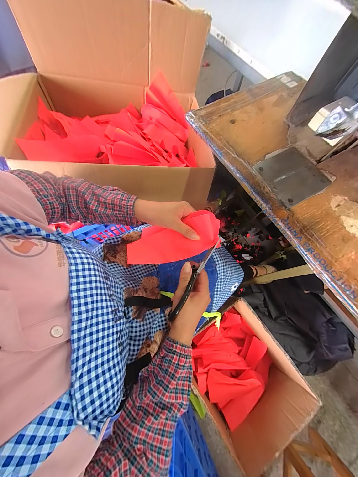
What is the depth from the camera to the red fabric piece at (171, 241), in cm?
32.7
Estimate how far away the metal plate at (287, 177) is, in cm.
35.4
